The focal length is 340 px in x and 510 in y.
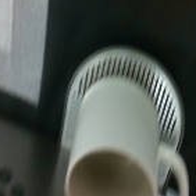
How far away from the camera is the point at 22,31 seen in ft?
1.40

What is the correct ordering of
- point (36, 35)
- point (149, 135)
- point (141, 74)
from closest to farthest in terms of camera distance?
point (149, 135) < point (141, 74) < point (36, 35)

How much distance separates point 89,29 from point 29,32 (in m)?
0.07

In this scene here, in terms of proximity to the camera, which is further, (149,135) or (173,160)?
(173,160)

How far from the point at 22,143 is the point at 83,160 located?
89 millimetres

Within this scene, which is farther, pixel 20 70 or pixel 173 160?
pixel 20 70

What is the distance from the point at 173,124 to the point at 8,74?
21.5 centimetres

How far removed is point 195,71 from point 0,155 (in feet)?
0.81

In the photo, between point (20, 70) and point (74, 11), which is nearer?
point (74, 11)

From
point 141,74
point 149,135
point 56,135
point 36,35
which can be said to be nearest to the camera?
point 149,135

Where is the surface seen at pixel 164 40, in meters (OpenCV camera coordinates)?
(0.079, -0.045, 0.398)

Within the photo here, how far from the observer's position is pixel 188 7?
0.38 metres

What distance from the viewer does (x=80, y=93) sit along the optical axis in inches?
16.54

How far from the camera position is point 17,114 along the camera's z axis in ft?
1.56

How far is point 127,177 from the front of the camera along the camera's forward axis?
424 millimetres

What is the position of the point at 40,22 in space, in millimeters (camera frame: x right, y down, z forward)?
(-68, -60, 417)

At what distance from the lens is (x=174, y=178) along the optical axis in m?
0.47

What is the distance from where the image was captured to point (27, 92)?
460 millimetres

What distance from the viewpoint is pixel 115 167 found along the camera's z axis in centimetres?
43.4

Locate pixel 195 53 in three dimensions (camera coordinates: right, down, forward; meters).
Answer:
(0.115, -0.035, 0.397)

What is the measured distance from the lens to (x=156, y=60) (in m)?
0.41

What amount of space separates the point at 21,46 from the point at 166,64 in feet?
0.59

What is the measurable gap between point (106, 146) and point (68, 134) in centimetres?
13.0
